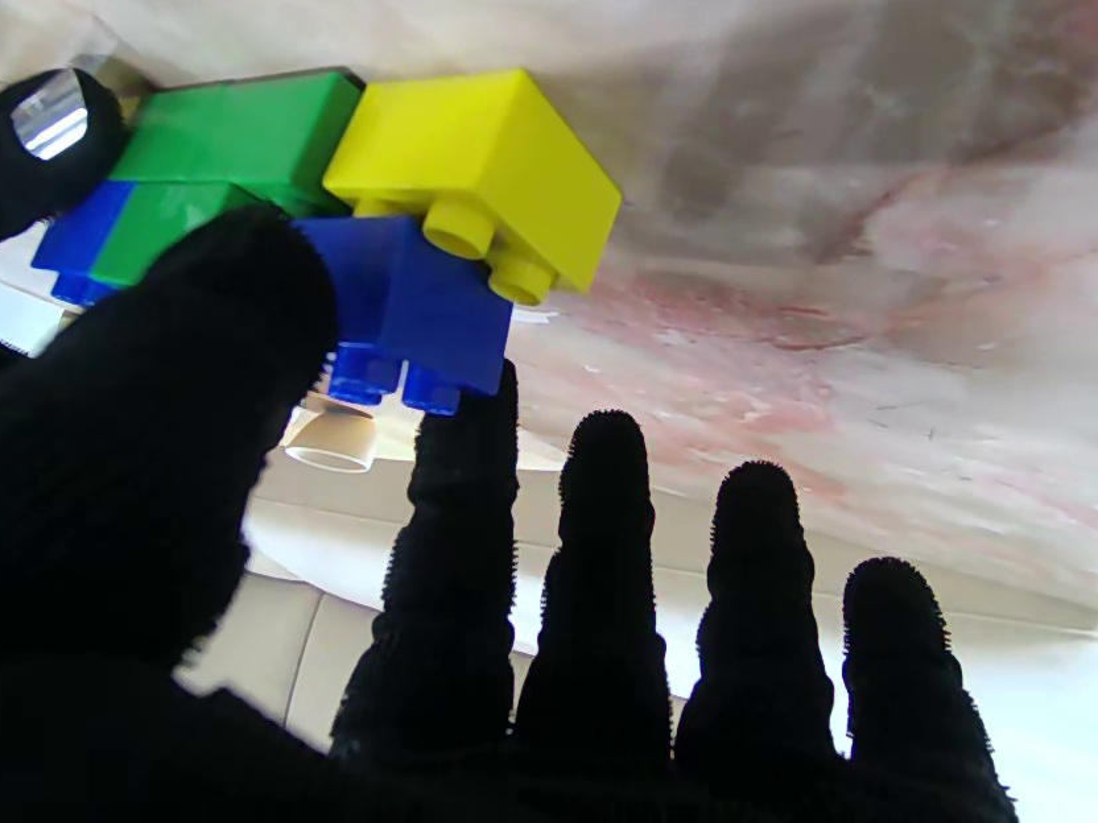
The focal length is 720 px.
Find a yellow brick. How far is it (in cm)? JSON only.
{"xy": [478, 170], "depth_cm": 9.7}
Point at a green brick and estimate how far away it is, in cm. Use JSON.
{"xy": [234, 131], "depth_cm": 12.4}
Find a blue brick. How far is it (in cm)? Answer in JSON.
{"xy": [405, 296], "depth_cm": 10.1}
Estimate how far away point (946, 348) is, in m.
0.146
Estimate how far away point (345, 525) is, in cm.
67.9
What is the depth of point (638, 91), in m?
0.100
